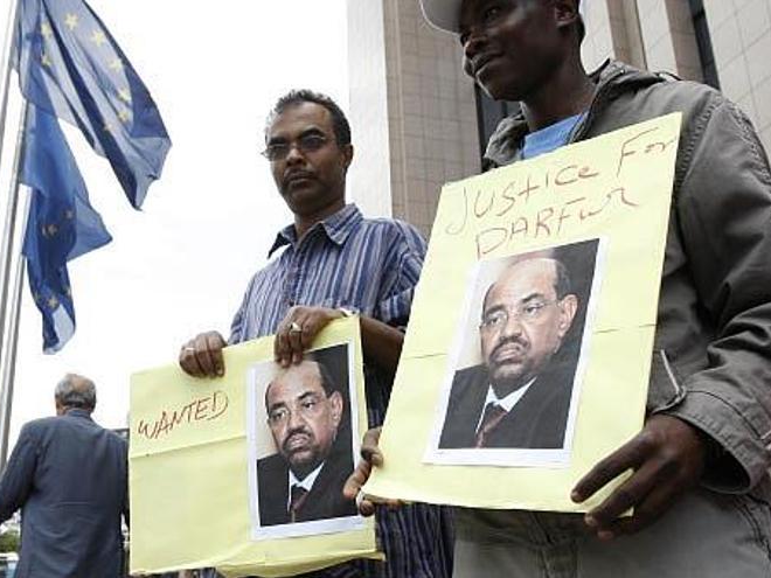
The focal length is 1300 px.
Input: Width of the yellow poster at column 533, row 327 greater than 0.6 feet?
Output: Yes.
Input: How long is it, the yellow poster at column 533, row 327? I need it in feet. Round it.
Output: Around 2 feet long.
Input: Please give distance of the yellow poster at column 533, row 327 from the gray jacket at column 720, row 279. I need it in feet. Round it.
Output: Looks like 1 foot.
